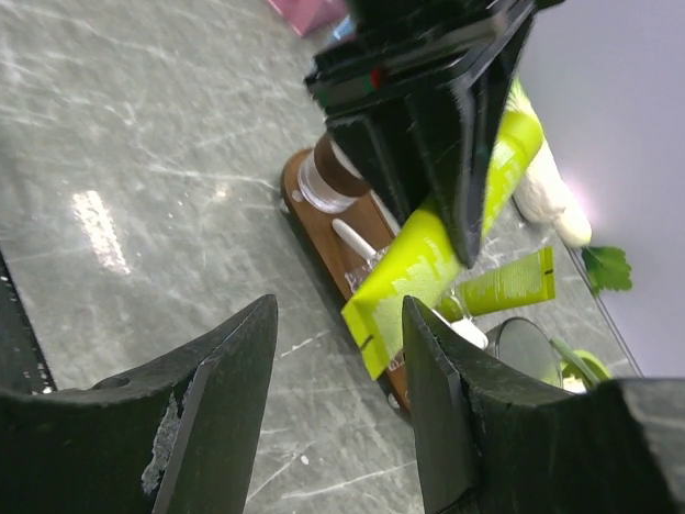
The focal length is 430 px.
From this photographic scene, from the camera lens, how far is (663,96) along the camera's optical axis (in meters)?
0.589

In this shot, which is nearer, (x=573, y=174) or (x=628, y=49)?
(x=628, y=49)

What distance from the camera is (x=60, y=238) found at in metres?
0.322

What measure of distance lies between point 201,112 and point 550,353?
393 millimetres

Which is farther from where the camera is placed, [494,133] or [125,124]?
[125,124]

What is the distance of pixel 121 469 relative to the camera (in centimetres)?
5.8

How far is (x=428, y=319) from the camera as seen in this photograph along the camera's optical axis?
0.117 m

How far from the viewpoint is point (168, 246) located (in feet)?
1.189

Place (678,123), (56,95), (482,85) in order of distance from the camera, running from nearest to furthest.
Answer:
1. (482,85)
2. (56,95)
3. (678,123)

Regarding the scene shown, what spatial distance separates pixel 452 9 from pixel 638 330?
76.6 cm

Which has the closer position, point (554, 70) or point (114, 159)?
point (114, 159)

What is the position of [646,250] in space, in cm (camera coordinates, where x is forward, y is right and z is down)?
(66.6, 48.0, -0.9)

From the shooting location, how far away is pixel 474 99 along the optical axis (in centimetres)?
15.8

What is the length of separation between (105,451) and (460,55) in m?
0.139

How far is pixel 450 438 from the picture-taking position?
73 mm

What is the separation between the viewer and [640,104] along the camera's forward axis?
0.612 metres

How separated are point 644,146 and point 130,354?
0.717 m

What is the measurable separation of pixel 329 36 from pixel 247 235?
13.25 inches

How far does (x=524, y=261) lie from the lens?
34.7cm

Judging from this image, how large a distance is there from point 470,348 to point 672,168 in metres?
0.697

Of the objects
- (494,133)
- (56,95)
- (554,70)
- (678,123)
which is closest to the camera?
(494,133)

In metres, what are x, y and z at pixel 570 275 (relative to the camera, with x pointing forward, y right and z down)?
(0.690, 0.370, 0.029)

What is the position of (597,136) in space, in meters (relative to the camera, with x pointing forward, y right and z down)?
(0.665, 0.403, -0.190)
